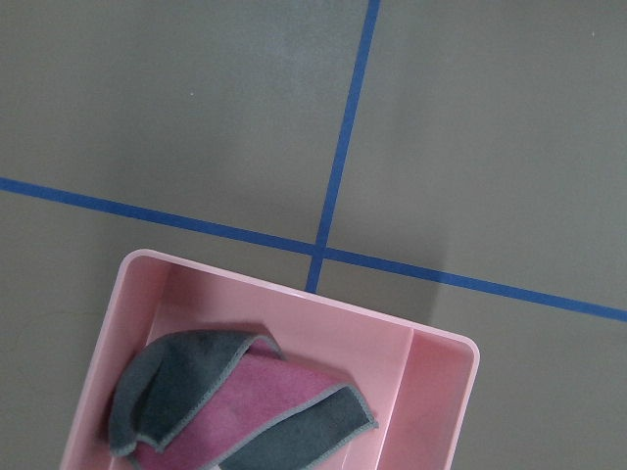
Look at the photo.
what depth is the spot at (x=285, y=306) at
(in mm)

around 399mm

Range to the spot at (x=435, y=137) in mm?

around 414mm

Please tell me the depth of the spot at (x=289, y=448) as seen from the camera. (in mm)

around 389mm

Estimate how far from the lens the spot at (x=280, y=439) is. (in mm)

around 389mm

